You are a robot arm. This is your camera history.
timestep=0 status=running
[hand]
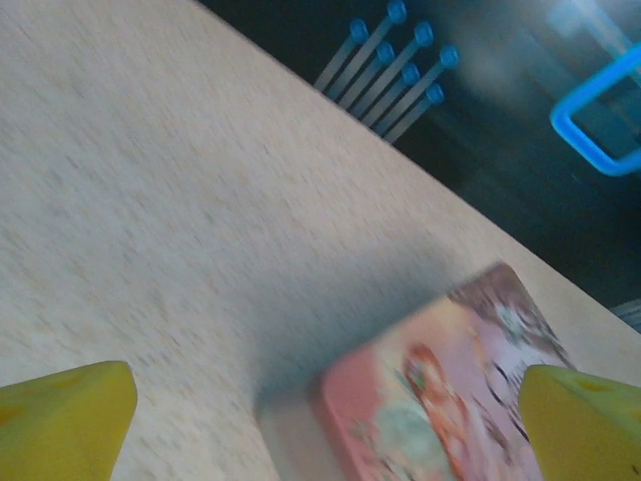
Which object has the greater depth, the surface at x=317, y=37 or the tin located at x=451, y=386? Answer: the surface at x=317, y=37
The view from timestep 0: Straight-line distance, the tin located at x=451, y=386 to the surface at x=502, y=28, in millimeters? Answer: 353mm
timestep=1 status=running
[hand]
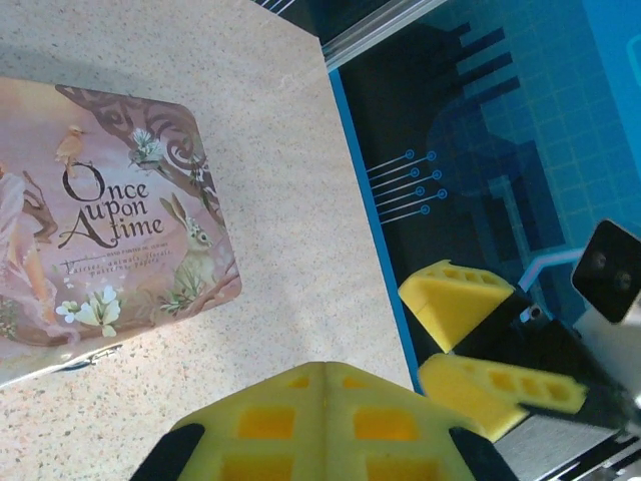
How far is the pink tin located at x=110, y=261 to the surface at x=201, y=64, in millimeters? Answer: 333mm
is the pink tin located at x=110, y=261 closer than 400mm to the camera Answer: yep
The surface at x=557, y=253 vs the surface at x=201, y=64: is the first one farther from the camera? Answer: yep
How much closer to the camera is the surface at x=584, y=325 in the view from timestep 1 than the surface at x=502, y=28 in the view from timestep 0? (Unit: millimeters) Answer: 188mm
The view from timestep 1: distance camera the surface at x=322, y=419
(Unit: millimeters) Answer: 65mm
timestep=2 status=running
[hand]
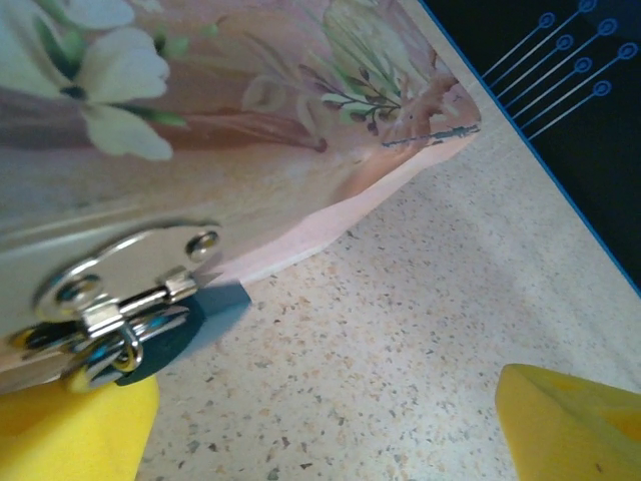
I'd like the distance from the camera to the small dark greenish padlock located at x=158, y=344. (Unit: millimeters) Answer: 77mm
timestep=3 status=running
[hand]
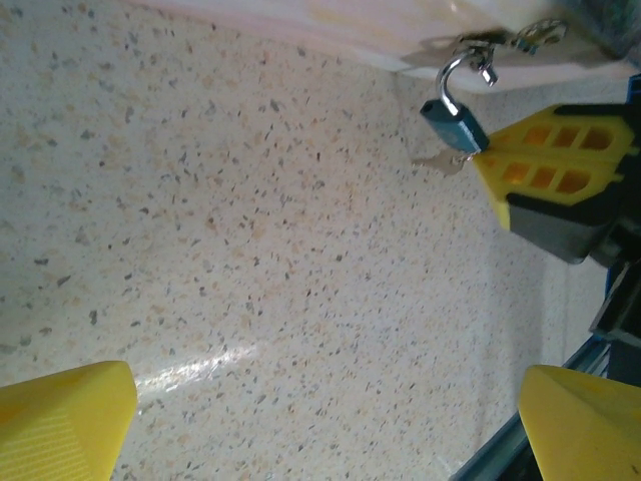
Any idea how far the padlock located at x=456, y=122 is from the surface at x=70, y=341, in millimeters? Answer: 161mm
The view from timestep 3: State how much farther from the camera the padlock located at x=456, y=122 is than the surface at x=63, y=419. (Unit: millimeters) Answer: 94mm
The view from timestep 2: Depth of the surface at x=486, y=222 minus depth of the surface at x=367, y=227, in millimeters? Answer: 90mm
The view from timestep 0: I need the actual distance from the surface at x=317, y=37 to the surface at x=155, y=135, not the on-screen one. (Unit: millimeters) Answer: 225mm
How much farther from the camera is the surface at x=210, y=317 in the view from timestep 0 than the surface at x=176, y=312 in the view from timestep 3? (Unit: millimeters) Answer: 132mm
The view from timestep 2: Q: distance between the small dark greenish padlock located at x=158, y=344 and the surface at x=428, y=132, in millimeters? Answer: 75mm
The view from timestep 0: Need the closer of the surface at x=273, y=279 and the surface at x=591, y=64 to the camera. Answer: the surface at x=273, y=279
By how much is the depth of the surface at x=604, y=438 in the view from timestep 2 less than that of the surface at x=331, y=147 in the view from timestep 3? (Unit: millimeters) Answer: 114mm
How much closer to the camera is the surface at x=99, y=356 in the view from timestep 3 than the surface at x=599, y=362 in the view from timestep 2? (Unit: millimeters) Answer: 174mm
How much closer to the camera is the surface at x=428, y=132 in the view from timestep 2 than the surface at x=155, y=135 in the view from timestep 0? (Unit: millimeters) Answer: 220mm
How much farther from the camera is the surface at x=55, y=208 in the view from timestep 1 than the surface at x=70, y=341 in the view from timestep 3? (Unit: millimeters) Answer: 127mm
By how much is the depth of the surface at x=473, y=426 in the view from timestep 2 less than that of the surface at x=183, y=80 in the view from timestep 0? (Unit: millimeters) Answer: 181mm
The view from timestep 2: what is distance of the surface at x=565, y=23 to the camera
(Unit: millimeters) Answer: 477mm
